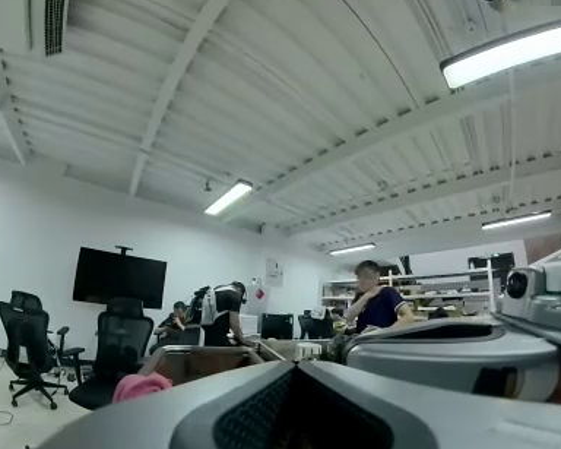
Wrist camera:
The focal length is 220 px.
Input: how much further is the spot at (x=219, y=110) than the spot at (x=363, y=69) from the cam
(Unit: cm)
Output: 51 cm
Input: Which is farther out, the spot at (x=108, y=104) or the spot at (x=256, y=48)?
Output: the spot at (x=108, y=104)
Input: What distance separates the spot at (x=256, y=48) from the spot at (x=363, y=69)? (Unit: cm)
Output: 91 cm
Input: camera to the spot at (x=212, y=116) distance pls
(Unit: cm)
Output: 224 cm
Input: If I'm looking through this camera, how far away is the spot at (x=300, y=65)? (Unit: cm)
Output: 168 cm
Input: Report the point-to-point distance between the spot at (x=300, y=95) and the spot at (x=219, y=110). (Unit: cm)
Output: 83 cm
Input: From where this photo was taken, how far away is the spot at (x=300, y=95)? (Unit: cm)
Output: 197 cm
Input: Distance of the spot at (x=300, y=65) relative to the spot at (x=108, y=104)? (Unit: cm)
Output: 203 cm
